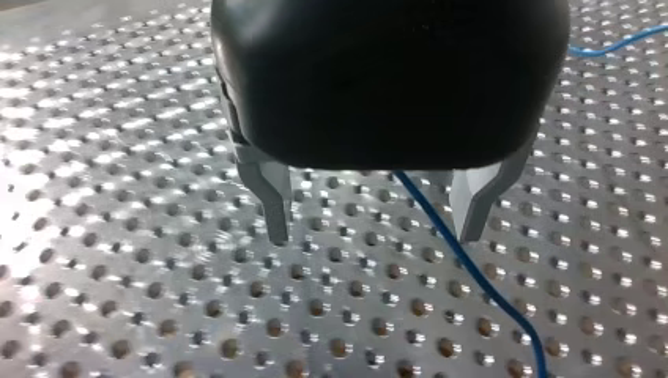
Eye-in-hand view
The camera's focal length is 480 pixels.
the depth at the point at (593, 66)?
a) 12.8 inches
b) 7.0 inches
a
I'm wondering how far the point at (593, 66) is from the point at (174, 339).
a) 6.9 inches
b) 12.1 inches
b
Can you tell how far the point at (593, 134) is from the camera?
a) 3.8 inches
b) 11.1 inches
c) 6.5 inches
b
